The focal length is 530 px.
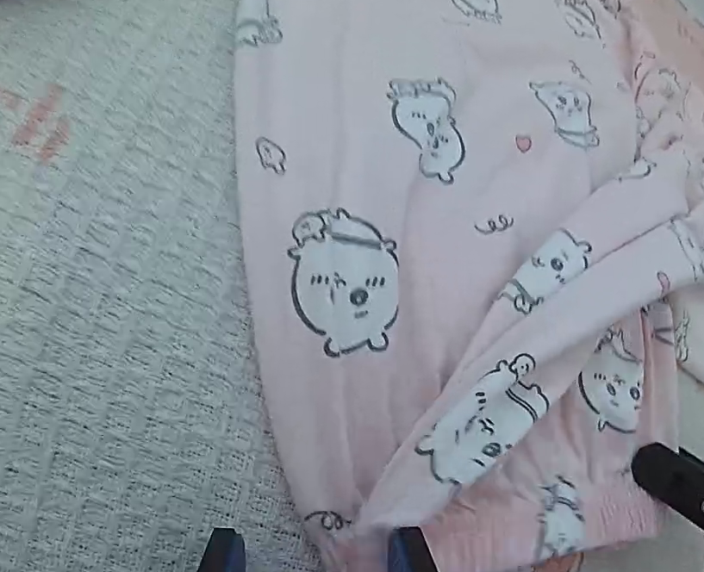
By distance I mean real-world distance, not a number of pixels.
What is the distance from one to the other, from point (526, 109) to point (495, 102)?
16 millimetres

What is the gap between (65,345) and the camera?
4.33 inches

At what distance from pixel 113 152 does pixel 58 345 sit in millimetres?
52

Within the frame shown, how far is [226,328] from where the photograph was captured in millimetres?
133

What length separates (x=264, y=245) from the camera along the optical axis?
14.0 cm

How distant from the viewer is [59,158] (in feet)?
0.391

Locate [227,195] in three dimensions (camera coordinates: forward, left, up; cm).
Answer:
(14.1, 3.3, 2.5)

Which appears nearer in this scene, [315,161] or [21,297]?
[21,297]

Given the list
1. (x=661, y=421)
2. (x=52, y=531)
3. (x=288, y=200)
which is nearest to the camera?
(x=52, y=531)

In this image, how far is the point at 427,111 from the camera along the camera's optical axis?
178mm

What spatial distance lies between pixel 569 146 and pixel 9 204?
0.654ft

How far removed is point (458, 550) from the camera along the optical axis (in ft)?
0.460

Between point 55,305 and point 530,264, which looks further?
point 530,264

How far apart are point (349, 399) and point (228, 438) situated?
33mm

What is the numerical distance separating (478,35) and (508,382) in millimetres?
146

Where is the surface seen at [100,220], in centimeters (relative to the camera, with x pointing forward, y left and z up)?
(12.1, 6.1, 1.8)

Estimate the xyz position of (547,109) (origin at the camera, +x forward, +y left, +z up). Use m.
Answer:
(0.210, -0.082, 0.078)

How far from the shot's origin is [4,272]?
0.107 metres

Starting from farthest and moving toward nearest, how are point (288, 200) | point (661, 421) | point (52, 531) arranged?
point (661, 421)
point (288, 200)
point (52, 531)

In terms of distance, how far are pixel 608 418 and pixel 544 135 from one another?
0.370 ft

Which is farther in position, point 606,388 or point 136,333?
point 606,388

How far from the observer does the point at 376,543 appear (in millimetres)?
122

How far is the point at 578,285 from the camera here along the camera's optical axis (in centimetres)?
16.4
